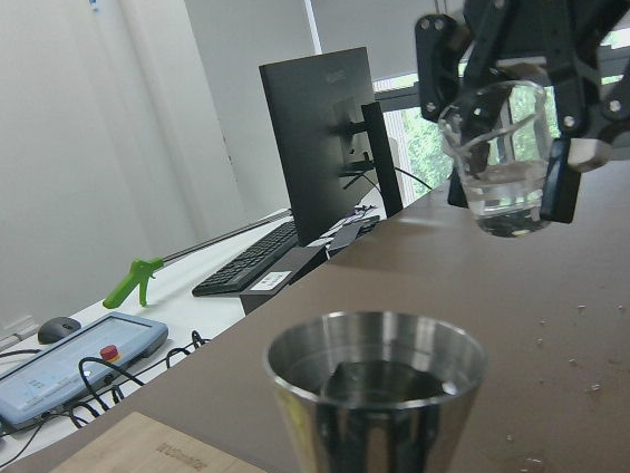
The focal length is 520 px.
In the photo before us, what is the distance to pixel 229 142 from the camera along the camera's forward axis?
2.375 m

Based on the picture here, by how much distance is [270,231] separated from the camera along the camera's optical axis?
60.26 inches

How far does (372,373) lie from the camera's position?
0.144 meters

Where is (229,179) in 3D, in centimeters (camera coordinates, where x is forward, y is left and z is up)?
(242.7, 39.8, 26.6)

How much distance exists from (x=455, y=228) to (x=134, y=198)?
2.216m

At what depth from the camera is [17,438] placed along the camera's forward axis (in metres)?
0.794

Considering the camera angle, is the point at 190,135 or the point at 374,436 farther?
the point at 190,135

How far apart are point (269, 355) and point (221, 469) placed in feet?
1.196

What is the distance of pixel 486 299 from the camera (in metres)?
0.663

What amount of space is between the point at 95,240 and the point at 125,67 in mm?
852

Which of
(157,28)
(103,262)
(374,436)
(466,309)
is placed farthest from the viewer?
(103,262)

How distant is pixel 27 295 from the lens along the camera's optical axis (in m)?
2.386

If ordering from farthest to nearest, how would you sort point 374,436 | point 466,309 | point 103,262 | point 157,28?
point 103,262 > point 157,28 > point 466,309 > point 374,436

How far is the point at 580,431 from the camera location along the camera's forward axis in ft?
1.364

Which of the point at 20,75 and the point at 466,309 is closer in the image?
the point at 466,309

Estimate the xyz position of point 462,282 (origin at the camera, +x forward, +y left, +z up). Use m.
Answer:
(0.724, -0.207, -0.065)

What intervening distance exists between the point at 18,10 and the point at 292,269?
211.7cm

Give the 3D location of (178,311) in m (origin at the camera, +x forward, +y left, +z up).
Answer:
(1.128, 0.294, -0.163)

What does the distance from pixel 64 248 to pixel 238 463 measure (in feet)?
7.723

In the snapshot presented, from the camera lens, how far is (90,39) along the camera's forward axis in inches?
97.75

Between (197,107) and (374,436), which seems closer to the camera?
(374,436)

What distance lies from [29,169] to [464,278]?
7.435 feet

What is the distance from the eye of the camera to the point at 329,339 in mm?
148
